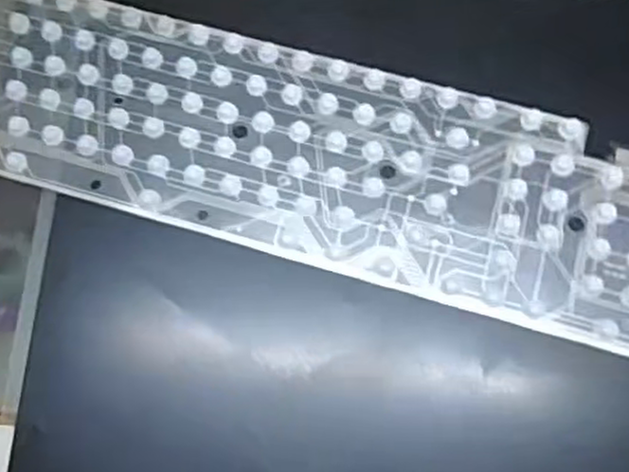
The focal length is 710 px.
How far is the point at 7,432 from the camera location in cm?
29.9

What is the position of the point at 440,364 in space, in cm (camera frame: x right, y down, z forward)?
(5.6, 5.8, 32.3)

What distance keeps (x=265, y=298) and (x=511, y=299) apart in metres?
0.113

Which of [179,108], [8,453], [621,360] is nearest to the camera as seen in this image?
[8,453]

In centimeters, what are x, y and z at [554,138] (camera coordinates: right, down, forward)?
(11.8, -4.7, 37.1)

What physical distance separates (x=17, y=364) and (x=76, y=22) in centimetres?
18.7

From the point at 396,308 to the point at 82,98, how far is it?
19.2 centimetres

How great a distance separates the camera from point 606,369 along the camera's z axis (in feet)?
1.078

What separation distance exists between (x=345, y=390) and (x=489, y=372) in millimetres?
65

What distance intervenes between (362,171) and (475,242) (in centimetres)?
6.4

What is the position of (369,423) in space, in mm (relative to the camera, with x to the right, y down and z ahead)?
(24, 83, 313)

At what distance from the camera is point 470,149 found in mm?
365

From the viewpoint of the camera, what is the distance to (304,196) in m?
0.349

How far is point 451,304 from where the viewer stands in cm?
33.4

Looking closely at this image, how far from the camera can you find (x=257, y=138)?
1.177ft

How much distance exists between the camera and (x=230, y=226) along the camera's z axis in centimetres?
34.1

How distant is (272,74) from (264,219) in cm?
8.2

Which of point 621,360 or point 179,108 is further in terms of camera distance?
point 179,108

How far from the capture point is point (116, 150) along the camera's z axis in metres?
0.352

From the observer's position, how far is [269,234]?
341 millimetres

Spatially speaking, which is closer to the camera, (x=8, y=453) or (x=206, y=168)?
(x=8, y=453)

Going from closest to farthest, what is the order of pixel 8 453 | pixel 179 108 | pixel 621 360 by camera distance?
pixel 8 453
pixel 621 360
pixel 179 108

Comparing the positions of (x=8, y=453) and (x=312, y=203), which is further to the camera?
(x=312, y=203)
